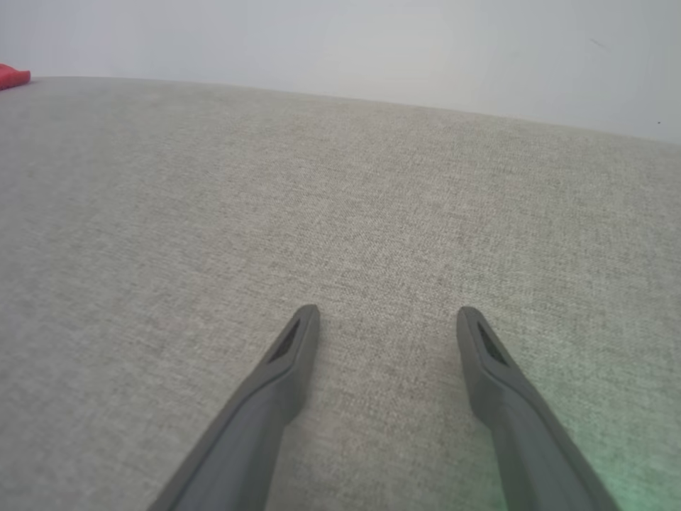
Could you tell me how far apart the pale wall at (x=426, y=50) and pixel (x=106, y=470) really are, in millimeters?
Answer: It's about 411 millimeters.
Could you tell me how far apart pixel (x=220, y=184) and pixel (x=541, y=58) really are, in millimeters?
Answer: It's about 335 millimeters.
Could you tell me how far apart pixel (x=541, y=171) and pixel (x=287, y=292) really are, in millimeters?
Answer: It's about 134 millimeters.
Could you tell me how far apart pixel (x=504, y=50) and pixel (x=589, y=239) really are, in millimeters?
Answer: It's about 296 millimeters.
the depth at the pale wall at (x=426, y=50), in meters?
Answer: The pale wall at (x=426, y=50) sits about 0.364 meters away.
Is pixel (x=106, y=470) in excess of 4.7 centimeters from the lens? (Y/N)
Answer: Y
